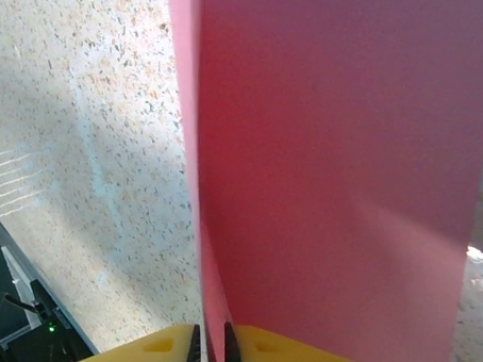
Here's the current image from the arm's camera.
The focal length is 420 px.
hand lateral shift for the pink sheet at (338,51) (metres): 0.030 right
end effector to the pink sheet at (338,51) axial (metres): 0.034
